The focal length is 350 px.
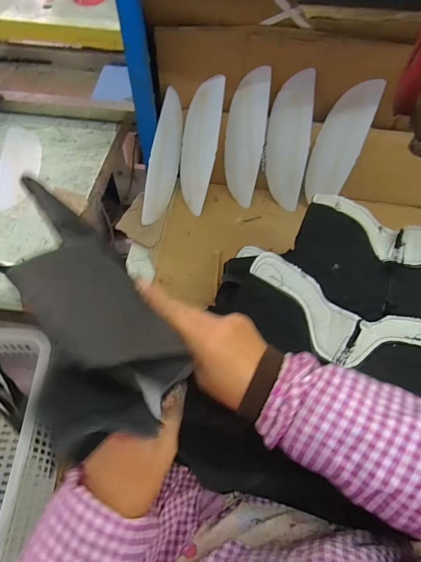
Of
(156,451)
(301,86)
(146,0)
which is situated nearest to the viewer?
(156,451)

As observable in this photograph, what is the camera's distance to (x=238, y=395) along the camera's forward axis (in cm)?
28.5

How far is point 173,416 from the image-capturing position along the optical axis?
29.9 cm

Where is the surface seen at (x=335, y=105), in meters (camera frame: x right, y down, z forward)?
(0.203, -0.284, 0.561)

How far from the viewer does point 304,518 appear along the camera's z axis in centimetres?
36.1

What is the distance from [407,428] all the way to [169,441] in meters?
0.182

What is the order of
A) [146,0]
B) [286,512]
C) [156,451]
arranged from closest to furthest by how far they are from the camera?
[156,451] < [286,512] < [146,0]

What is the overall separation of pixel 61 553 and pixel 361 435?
0.233 metres

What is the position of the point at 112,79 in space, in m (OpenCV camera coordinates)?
(-0.206, -0.422, 0.726)

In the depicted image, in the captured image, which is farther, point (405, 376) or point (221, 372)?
point (405, 376)

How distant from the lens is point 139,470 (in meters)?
0.267

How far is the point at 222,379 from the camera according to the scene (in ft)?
0.932

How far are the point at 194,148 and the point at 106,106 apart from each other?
254 mm

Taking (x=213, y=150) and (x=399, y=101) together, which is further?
(x=213, y=150)

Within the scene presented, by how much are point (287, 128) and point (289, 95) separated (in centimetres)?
4.9

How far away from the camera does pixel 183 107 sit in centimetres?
59.4

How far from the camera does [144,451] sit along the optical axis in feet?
0.884

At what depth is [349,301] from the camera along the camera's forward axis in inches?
16.58

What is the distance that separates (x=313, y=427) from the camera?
0.264 metres

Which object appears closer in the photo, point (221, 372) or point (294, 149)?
point (221, 372)

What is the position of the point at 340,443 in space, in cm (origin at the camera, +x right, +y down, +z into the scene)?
(9.6, 12.0, 25.6)

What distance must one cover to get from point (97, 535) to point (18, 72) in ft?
2.952

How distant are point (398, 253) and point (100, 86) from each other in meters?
0.660
